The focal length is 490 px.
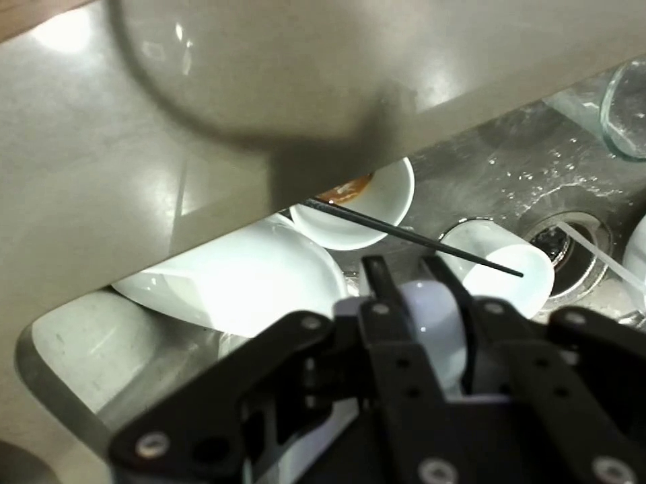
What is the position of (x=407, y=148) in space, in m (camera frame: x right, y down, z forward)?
(0.034, -0.038, 0.200)

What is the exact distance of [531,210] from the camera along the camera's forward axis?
18.39 inches

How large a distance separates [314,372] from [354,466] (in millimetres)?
39

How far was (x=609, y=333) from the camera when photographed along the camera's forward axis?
115 millimetres

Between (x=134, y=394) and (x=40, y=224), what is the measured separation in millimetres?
187

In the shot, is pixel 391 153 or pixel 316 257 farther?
pixel 316 257

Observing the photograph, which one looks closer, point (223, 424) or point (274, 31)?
point (223, 424)

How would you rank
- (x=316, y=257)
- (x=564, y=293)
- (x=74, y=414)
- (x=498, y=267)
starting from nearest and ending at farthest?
(x=74, y=414)
(x=316, y=257)
(x=498, y=267)
(x=564, y=293)

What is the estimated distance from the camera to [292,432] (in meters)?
0.116

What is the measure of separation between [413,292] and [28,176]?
142 millimetres

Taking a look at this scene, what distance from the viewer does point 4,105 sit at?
16.5cm

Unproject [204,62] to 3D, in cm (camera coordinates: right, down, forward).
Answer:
(-4.1, -6.2, 17.0)

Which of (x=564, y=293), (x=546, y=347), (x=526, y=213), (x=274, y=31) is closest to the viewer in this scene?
(x=546, y=347)

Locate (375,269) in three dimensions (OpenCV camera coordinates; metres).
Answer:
(0.017, 0.009, 0.155)

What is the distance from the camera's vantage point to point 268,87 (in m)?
0.178

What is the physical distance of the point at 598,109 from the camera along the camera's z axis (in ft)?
0.970

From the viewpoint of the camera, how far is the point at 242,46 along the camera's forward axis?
0.170 m

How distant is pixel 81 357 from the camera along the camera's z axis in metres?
0.282

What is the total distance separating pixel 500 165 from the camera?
433 millimetres

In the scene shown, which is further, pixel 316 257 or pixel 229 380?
pixel 316 257

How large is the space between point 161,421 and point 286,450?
3.4 centimetres

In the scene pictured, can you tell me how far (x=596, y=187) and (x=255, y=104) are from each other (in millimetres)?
404

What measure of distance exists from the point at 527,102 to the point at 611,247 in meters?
0.382
